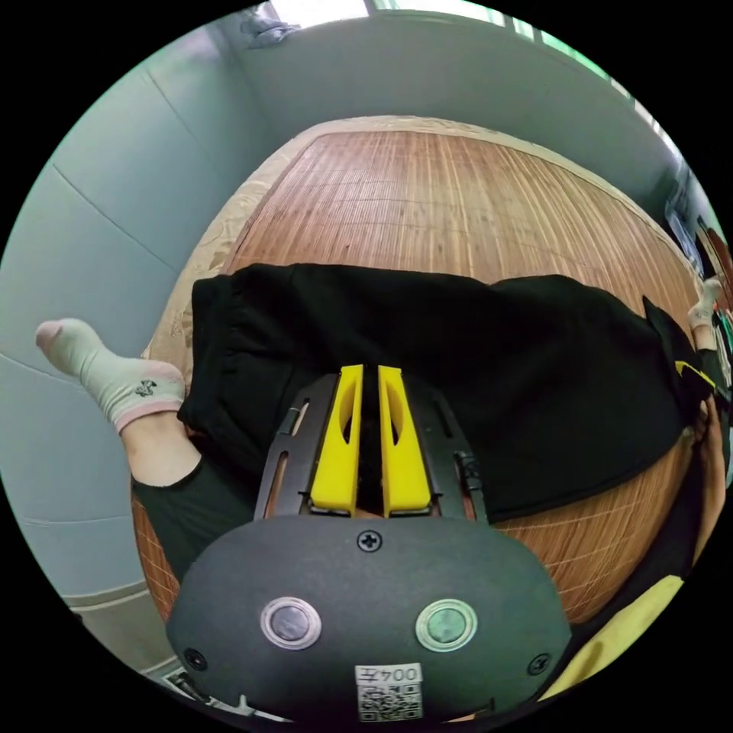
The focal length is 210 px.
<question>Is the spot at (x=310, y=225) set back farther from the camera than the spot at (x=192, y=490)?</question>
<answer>Yes</answer>
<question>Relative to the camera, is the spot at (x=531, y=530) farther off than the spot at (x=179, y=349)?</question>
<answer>No</answer>
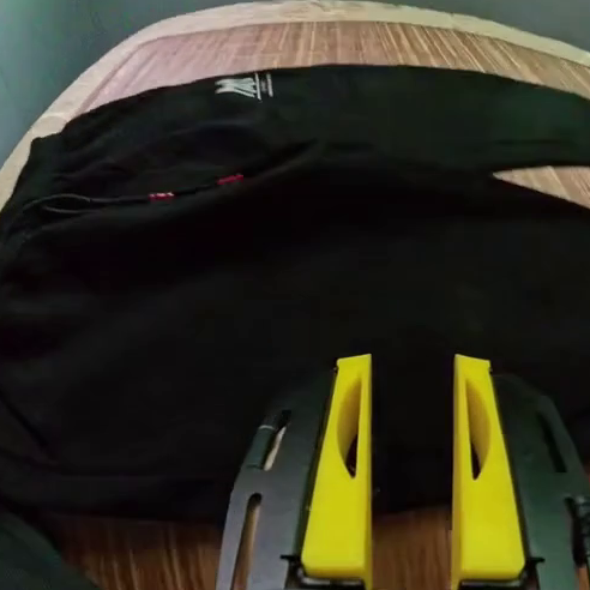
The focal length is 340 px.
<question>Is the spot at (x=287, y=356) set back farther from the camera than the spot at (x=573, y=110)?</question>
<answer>No</answer>
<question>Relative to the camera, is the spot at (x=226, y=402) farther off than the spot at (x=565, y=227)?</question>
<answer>No</answer>
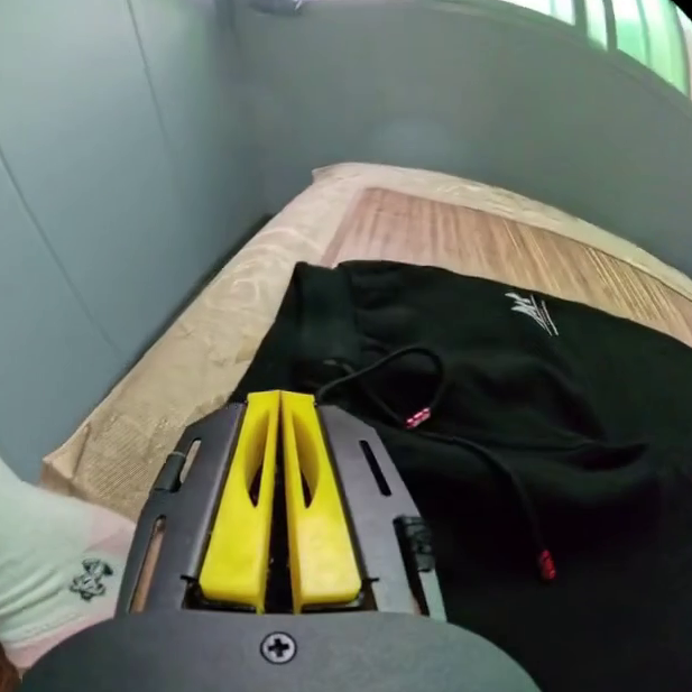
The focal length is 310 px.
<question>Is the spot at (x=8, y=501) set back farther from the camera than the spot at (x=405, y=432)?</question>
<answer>No</answer>
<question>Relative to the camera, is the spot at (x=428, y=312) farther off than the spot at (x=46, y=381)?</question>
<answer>No</answer>
